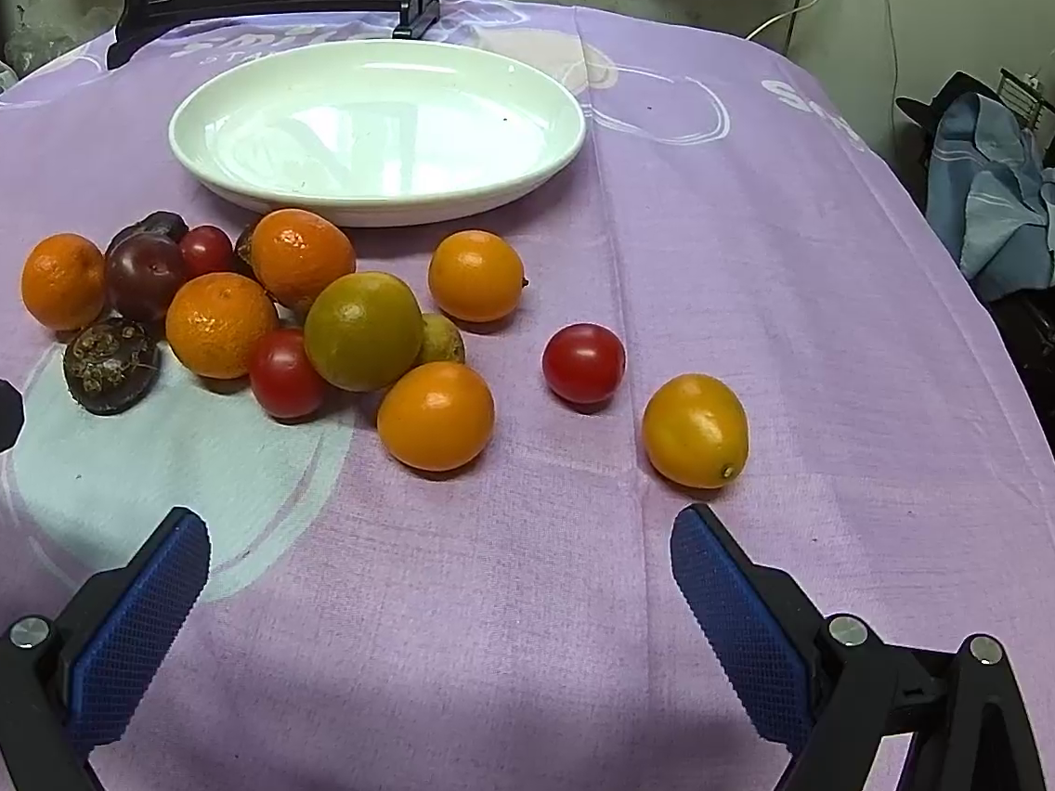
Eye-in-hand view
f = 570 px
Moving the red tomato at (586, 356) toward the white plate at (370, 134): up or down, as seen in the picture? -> up
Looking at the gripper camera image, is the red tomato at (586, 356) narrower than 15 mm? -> no
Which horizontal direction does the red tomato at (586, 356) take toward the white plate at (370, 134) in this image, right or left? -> left
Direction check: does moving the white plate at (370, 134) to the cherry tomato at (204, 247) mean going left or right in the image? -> left
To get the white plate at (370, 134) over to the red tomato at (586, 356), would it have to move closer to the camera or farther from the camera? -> closer
